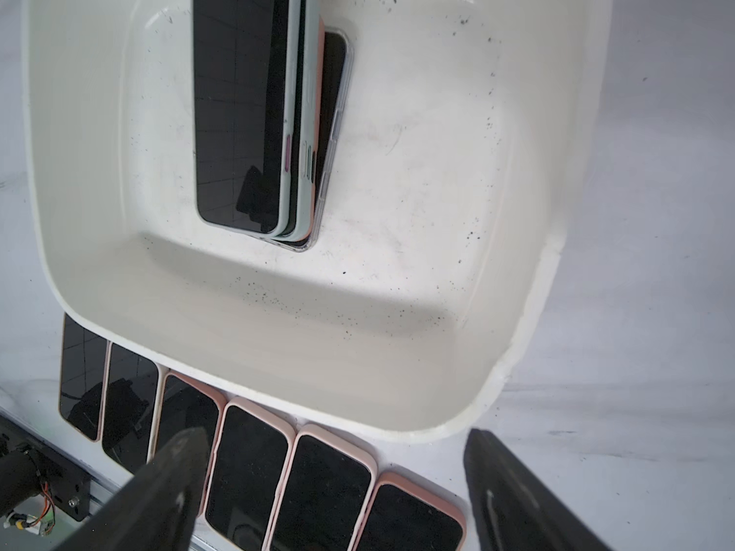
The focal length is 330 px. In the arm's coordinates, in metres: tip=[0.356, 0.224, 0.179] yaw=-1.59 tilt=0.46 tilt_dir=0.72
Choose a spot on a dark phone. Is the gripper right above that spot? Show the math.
Dark phone: at (404, 526)
Going straight down, the gripper lands at: (407, 305)
Gap right in the picture ≈ 0.003 m
Gap up in the picture ≈ -0.172 m
Picture right, in the arm's axes = (cos(yaw), sin(yaw)) = (cos(-1.59), sin(-1.59)) = (-0.019, -1.000)
Picture up, in the arm's axes = (-sin(yaw), cos(yaw)) = (1.000, -0.019)
Move = gap right · picture right + gap up · picture up = 0.003 · (-0.019, -1.000) + (-0.172) · (1.000, -0.019) = (-0.172, 0.000) m
Target = tip + move = (0.356, 0.224) + (-0.172, 0.000) = (0.184, 0.224) m
Length of the move = √((-0.172)² + 0.000²) = 0.172 m
Lined up (within 0.02 m)? 0.172 ≥ 0.02, so no
